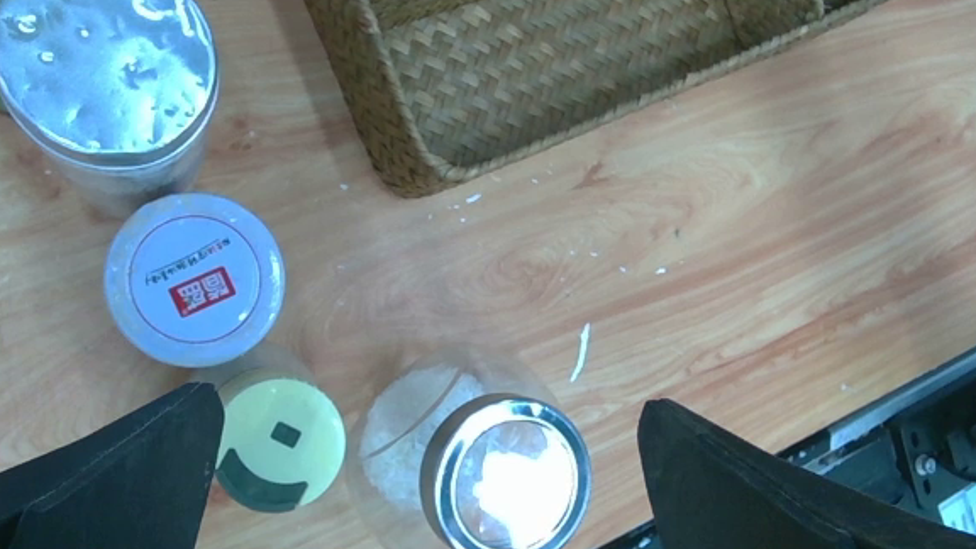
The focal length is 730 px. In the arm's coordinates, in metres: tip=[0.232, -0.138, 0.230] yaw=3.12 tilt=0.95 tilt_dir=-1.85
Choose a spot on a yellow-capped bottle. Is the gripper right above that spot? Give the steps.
Yellow-capped bottle: at (280, 441)
Spot straight below the gripper: (287, 359)
Offset right in the picture: about -0.012 m
Offset up in the picture: about -0.025 m
Picture right, in the arm's axes = (cos(yaw), sin(yaw)) = (cos(3.12), sin(3.12)) = (-1.000, 0.022)
Picture up, in the arm's axes = (-sin(yaw), cos(yaw)) = (-0.022, -1.000)
Move = offset right * picture right + offset up * picture up = -0.012 * (-1.000, 0.022) + (-0.025) * (-0.022, -1.000) = (0.013, 0.025) m
Target = tip + move = (0.232, -0.138) + (0.013, 0.025) = (0.245, -0.113) m
Length of the move = sqrt(0.013^2 + 0.025^2) = 0.028 m
Lined up (within 0.02 m)? 0.028 >= 0.02, so no
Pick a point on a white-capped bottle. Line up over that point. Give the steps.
White-capped bottle: at (194, 278)
Spot straight below the gripper: (287, 359)
Offset right in the picture: about -0.043 m
Offset up in the picture: about 0.031 m
Picture right, in the arm's axes = (cos(yaw), sin(yaw)) = (cos(3.12), sin(3.12)) = (-1.000, 0.022)
Picture up, in the arm's axes = (-sin(yaw), cos(yaw)) = (-0.022, -1.000)
Move = offset right * picture right + offset up * picture up = -0.043 * (-1.000, 0.022) + 0.031 * (-0.022, -1.000) = (0.042, -0.032) m
Target = tip + move = (0.232, -0.138) + (0.042, -0.032) = (0.274, -0.170) m
Length of the move = sqrt(0.042^2 + (-0.032)^2) = 0.053 m
Lined up before moving (within 0.02 m)? 0.053 >= 0.02, so no
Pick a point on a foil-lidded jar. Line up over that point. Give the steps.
Foil-lidded jar: at (104, 53)
Spot straight below the gripper: (287, 359)
Offset right in the picture: about -0.069 m
Offset up in the picture: about 0.087 m
Picture right, in the arm's axes = (cos(yaw), sin(yaw)) = (cos(3.12), sin(3.12)) = (-1.000, 0.022)
Picture up, in the arm's axes = (-sin(yaw), cos(yaw)) = (-0.022, -1.000)
Move = offset right * picture right + offset up * picture up = -0.069 * (-1.000, 0.022) + 0.087 * (-0.022, -1.000) = (0.067, -0.089) m
Target = tip + move = (0.232, -0.138) + (0.067, -0.089) = (0.299, -0.227) m
Length of the move = sqrt(0.067^2 + (-0.089)^2) = 0.111 m
Lined up before moving (within 0.02 m)? 0.111 >= 0.02, so no
